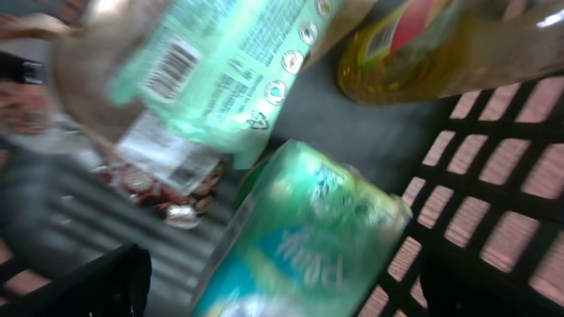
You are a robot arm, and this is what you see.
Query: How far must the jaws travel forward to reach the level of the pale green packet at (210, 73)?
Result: 75 millimeters along the approach axis.
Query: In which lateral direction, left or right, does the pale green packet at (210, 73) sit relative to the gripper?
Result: Going by the photo, left.
